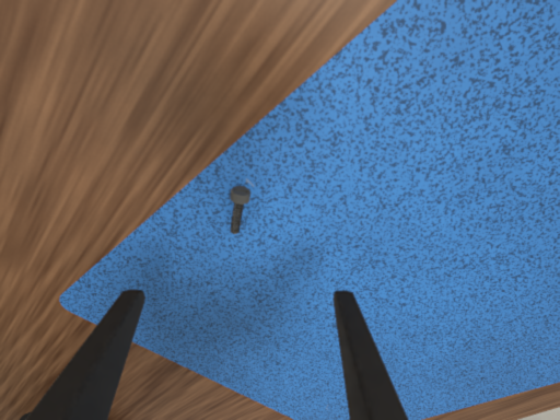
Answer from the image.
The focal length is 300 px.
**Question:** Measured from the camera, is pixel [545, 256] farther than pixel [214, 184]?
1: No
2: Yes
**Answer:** 2

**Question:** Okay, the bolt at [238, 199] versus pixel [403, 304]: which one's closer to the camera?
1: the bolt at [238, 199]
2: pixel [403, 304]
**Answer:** 1

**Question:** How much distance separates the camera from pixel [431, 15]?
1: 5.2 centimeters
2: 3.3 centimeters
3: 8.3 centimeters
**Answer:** 3

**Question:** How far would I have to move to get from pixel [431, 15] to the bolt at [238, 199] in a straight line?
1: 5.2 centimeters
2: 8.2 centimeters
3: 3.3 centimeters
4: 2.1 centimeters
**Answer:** 2

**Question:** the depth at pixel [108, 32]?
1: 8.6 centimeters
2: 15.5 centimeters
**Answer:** 1

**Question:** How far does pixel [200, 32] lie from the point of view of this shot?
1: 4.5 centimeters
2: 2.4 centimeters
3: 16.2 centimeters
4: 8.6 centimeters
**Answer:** 4

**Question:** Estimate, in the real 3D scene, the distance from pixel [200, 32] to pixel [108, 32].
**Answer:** 2.7 centimeters

